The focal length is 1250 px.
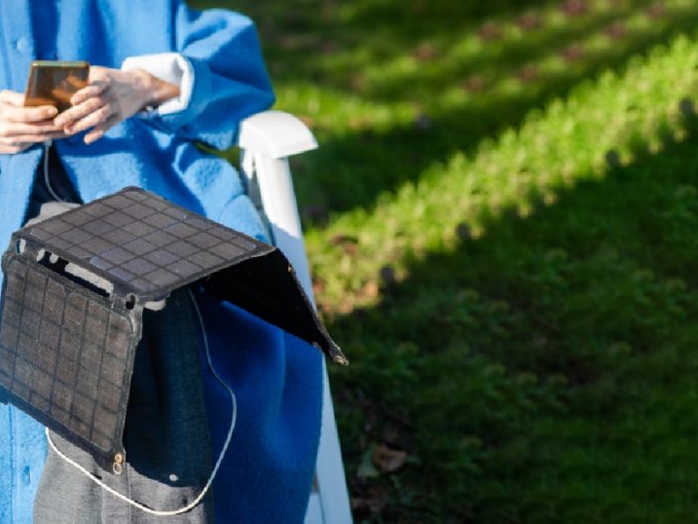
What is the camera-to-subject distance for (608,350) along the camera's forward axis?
343 centimetres

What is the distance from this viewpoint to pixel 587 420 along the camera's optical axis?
325 cm

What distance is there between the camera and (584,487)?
301cm

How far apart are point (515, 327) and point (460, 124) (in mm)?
1257

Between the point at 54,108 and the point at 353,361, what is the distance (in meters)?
1.30

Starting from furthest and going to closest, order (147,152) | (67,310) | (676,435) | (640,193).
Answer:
(640,193) → (676,435) → (147,152) → (67,310)

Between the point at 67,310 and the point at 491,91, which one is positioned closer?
the point at 67,310

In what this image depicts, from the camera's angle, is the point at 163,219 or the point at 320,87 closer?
the point at 163,219

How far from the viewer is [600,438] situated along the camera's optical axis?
3179 mm

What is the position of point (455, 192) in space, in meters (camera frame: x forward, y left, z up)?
(4.11, -0.35, 0.23)

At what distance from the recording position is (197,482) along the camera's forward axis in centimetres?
196

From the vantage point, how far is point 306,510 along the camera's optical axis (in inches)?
92.5

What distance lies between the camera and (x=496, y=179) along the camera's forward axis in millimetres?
4159

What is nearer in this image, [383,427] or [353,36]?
[383,427]

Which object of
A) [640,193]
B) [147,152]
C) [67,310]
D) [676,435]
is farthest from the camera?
[640,193]

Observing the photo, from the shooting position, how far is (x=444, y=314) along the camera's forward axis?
11.8ft

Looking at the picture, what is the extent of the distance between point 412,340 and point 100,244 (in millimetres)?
1711

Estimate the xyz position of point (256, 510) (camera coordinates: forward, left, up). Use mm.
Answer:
(2222, 165, -444)

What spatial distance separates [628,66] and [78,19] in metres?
2.57

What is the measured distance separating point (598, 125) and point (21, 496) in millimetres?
2742

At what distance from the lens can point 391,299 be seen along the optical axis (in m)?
3.68

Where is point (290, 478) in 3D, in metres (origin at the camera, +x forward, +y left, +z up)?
(2.26, 0.11, -0.39)

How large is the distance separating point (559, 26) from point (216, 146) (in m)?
2.87
